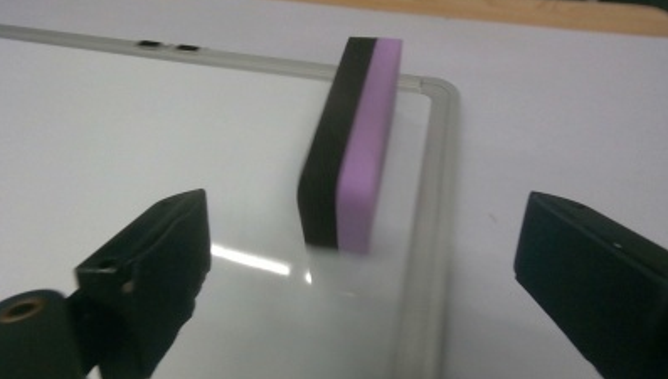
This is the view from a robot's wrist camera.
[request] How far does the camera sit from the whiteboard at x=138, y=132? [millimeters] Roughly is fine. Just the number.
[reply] 224
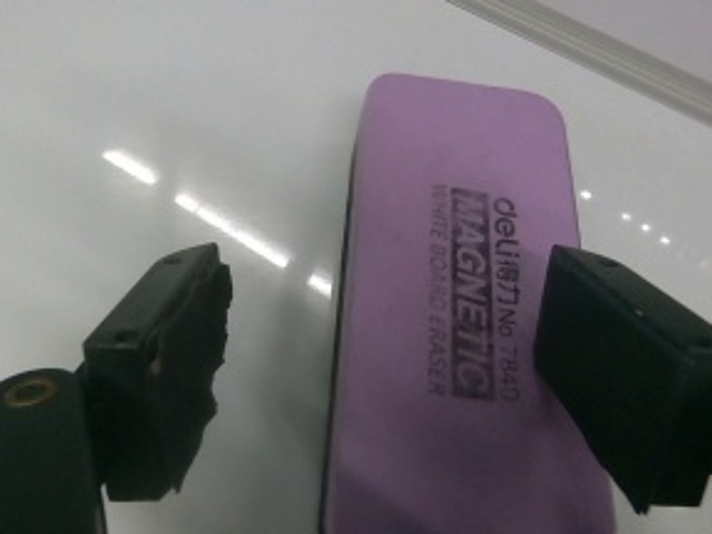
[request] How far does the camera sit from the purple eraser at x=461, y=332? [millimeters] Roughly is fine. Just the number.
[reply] 115
